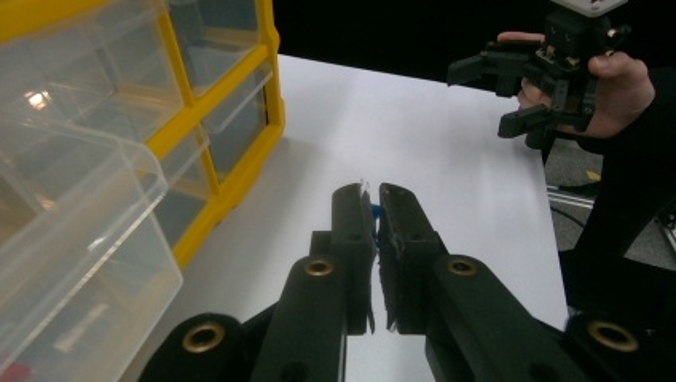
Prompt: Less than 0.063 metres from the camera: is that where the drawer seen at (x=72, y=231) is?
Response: Nope

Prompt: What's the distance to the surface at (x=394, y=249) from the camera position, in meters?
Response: 0.081 metres

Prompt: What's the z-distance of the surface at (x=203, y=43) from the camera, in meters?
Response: 0.248 metres

